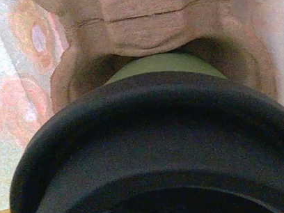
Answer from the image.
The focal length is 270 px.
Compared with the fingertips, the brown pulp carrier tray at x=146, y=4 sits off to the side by 1.1 cm left.
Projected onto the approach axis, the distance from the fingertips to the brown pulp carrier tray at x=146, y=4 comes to 6.5 cm.
